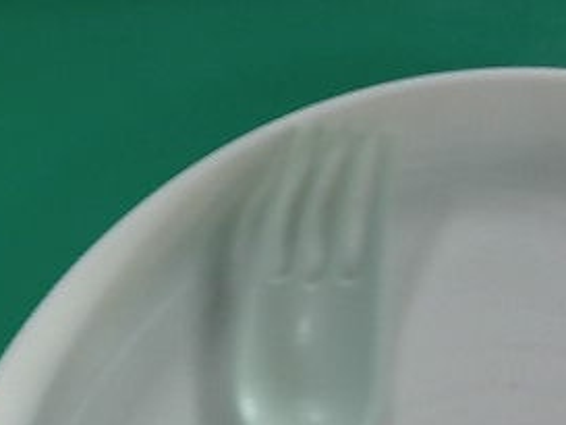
**Give an estimate of the distance between the spot at pixel <538, 386> and the spot at pixel <218, 61>. In cm, please. A rough figure will do. Digits only.**
8

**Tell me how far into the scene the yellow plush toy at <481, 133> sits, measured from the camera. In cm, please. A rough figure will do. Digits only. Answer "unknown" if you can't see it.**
unknown

**Find a fork. Give the pixel, then the depth in cm. Answer "unknown" if you can't see it.**
<307, 388>, 15 centimetres

